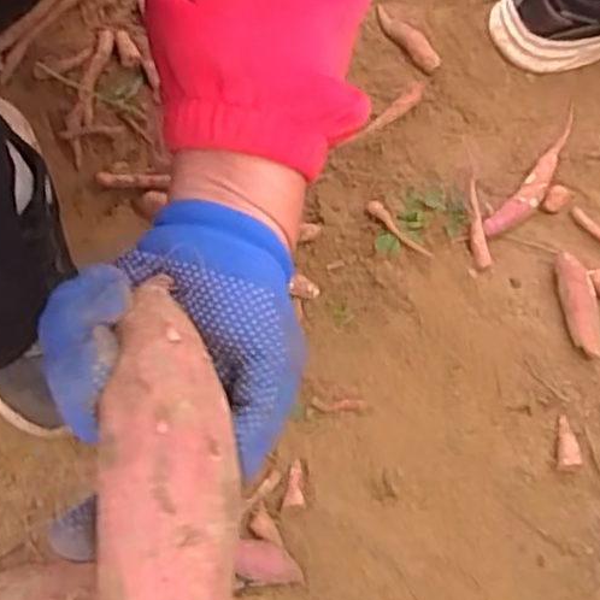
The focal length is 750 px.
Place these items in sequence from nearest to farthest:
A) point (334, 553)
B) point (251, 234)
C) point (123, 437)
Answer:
point (123, 437)
point (251, 234)
point (334, 553)

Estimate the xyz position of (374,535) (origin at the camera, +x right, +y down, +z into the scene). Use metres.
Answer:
(0.050, 0.159, 0.494)

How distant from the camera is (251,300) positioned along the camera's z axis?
32.1 cm

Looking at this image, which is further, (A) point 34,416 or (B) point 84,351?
(A) point 34,416

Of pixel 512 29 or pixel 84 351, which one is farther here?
pixel 512 29

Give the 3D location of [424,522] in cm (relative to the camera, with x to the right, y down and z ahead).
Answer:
(8.5, 15.2, 49.7)

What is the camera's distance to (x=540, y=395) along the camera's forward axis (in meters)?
0.543

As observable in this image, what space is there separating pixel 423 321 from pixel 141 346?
0.307m

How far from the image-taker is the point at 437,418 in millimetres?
528

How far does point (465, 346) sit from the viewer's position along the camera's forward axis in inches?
21.72

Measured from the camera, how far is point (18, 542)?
501 millimetres

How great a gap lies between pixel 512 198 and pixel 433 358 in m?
0.150

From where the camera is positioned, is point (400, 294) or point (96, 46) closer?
point (400, 294)

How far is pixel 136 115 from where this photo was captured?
65.7 cm

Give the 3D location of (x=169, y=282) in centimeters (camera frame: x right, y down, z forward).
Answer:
(-5.7, -0.7, 33.4)

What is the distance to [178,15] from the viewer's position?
0.354 m

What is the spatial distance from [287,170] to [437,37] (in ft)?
1.248

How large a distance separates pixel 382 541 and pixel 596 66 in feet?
1.501

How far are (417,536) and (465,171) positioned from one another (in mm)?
283

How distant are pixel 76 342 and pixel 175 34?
0.156m

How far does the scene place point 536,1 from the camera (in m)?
0.633

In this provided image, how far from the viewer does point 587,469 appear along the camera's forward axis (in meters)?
0.517

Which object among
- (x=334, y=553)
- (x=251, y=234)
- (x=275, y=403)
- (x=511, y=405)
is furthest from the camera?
(x=511, y=405)
